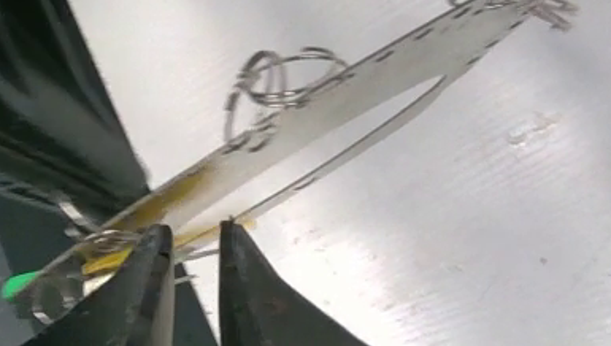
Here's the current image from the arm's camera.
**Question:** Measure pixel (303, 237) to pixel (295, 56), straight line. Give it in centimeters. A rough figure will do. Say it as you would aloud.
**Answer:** Nine centimetres.

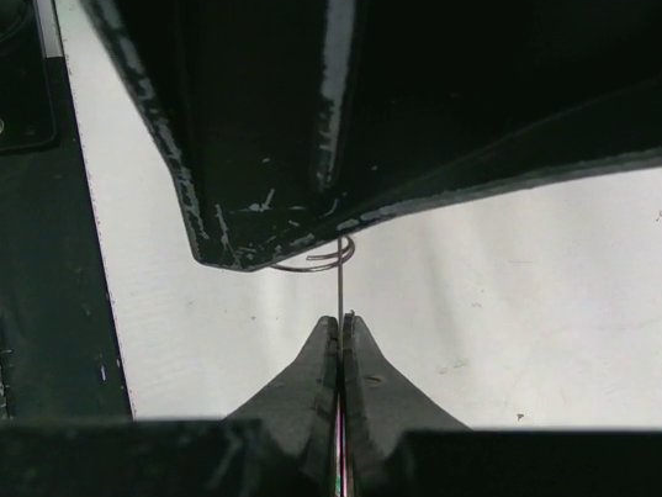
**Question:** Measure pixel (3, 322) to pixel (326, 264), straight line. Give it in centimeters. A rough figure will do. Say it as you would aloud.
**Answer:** Nineteen centimetres.

